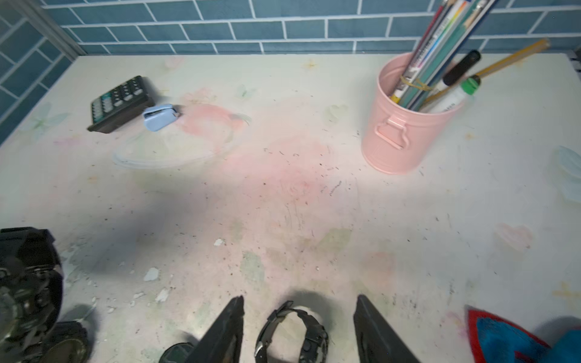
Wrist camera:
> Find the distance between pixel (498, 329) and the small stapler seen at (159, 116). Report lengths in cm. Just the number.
58.3
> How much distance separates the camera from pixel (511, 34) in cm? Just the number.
37.5
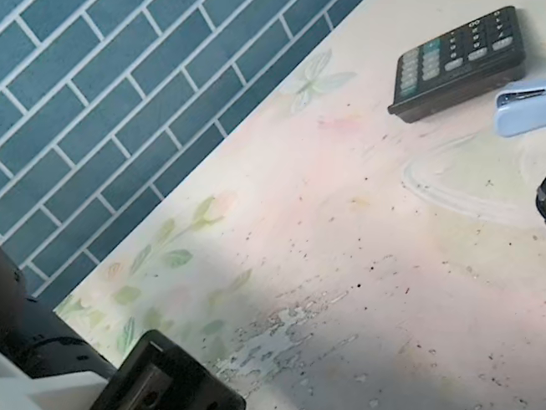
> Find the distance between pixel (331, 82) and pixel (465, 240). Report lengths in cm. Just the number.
33.4
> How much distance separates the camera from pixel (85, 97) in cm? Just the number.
73.0
